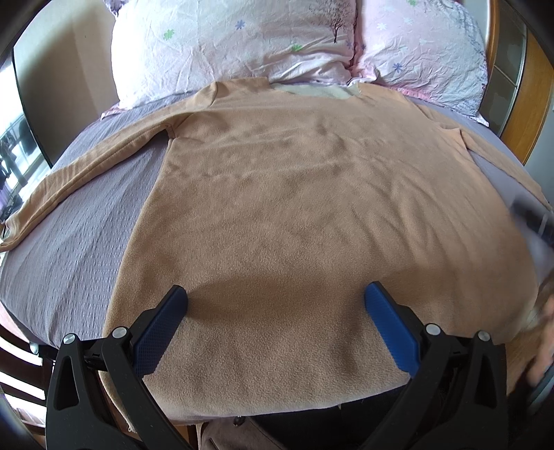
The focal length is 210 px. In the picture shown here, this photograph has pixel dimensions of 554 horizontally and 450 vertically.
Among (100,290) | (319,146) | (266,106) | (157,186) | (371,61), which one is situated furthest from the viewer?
(371,61)

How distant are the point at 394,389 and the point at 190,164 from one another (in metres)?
0.21

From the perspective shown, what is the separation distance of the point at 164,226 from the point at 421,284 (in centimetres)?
16.4

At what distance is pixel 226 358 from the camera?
3.31 inches

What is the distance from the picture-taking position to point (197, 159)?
17.1 cm

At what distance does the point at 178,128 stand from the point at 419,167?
258mm

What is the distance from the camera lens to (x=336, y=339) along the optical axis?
8.9 centimetres

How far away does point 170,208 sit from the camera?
136mm

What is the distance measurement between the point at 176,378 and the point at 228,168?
149mm

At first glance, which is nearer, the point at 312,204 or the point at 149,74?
the point at 312,204

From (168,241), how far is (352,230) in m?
0.11

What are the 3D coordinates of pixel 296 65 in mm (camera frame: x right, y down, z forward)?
(39, -299, 309)

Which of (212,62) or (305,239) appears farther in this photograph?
(212,62)

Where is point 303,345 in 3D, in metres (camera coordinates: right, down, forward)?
(0.013, 0.055, 0.088)

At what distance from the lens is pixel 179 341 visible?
8.8 centimetres

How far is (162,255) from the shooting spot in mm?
114

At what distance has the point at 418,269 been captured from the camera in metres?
0.11

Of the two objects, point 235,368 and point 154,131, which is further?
point 154,131

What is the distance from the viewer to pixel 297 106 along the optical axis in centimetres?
24.7

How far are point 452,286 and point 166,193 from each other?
211mm

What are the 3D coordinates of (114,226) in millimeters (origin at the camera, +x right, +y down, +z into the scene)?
(-129, -1, 136)

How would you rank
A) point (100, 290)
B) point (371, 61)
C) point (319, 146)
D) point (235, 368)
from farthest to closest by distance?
point (371, 61), point (319, 146), point (100, 290), point (235, 368)

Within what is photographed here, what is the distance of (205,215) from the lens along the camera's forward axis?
0.440 ft
